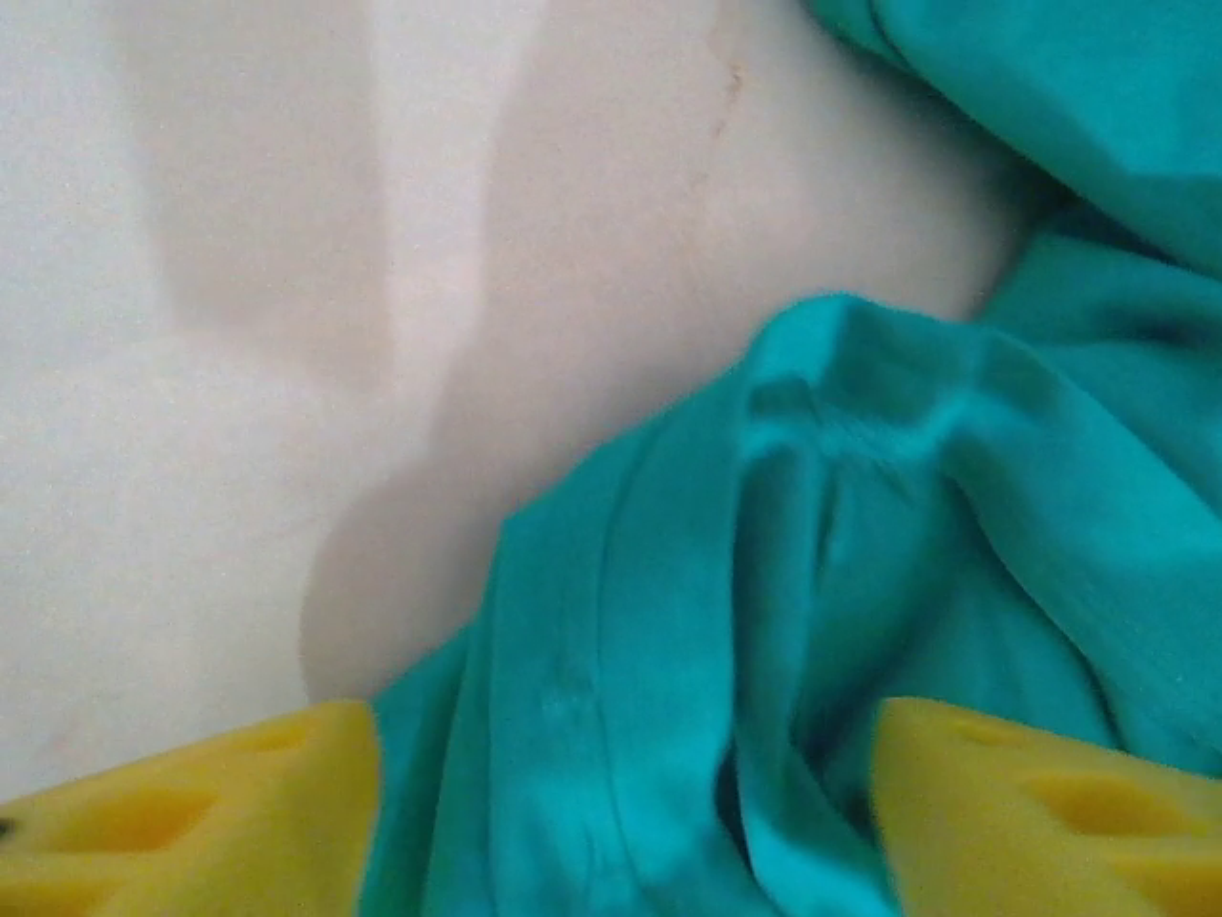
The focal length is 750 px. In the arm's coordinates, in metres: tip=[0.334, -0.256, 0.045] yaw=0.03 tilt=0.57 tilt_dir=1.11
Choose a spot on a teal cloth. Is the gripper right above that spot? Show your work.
Teal cloth: pixel (905, 505)
Where the gripper would land: (624, 737)
Gap right in the image ≈ 0.046 m
Gap up in the image ≈ 0.028 m
Image right, in the arm's axes = (cos(yaw), sin(yaw)) = (cos(0.03), sin(0.03)) = (1.000, 0.030)
Image up, in the arm's axes = (-sin(yaw), cos(yaw)) = (-0.030, 1.000)
Move = gap right × image right + gap up × image up = 0.046 × (1.000, 0.030) + 0.028 × (-0.030, 1.000) = (0.045, 0.029) m
New position = tip + move = (0.334, -0.256) + (0.045, 0.029) = (0.379, -0.227) m
Length of the move = √(0.045² + 0.029²) = 0.054 m
Lined up (within 0.02 m)? 0.054 ≥ 0.02, so no
